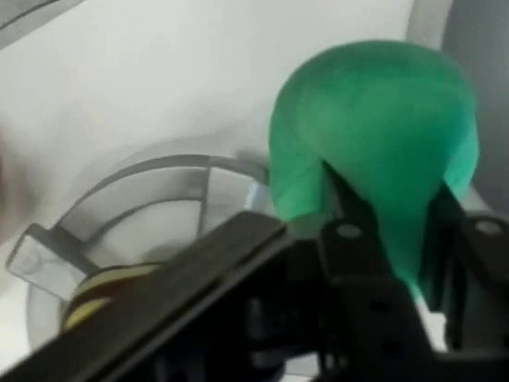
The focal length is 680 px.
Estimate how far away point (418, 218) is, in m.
0.145
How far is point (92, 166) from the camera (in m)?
0.265
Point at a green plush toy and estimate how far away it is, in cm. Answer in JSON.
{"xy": [371, 109], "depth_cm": 14.8}
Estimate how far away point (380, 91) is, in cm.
15.0
